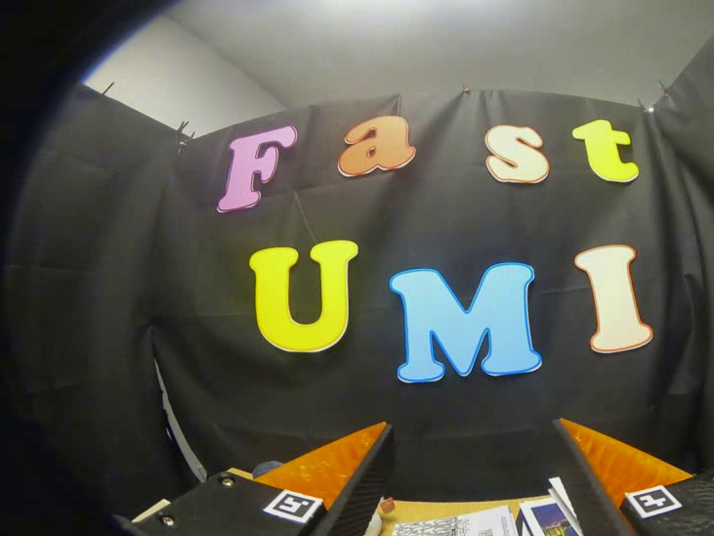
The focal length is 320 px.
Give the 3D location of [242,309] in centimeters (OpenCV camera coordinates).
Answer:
(-34.9, 12.6, 91.1)

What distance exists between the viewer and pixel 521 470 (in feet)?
1.788

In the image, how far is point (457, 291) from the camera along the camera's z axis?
2.337ft

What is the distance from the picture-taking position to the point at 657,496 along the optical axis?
0.107 ft

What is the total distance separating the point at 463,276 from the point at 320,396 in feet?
1.655

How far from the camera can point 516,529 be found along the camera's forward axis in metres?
0.293

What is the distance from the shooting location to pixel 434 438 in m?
0.646

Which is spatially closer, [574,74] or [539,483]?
[539,483]

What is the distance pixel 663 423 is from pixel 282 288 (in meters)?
1.041

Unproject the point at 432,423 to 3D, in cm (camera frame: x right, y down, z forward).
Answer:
(15.3, 41.7, 65.9)

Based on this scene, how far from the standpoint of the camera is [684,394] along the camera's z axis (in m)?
0.352

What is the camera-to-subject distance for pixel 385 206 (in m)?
0.849

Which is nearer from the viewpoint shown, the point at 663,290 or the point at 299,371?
the point at 663,290

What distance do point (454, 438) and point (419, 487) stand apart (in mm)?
194

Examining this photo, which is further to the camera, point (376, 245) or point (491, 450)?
point (376, 245)

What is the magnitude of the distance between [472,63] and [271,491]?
2.195 metres

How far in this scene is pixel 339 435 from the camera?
73.1 cm

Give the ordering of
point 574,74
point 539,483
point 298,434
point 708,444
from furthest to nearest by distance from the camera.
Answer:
point 574,74 → point 298,434 → point 539,483 → point 708,444

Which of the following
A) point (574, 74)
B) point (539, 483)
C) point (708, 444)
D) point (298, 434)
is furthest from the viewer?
point (574, 74)

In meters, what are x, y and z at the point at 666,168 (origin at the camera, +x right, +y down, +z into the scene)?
(0.777, -0.356, 0.521)

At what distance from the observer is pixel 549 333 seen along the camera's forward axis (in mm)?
598

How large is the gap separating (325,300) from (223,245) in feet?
1.466

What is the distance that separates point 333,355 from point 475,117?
0.876 metres
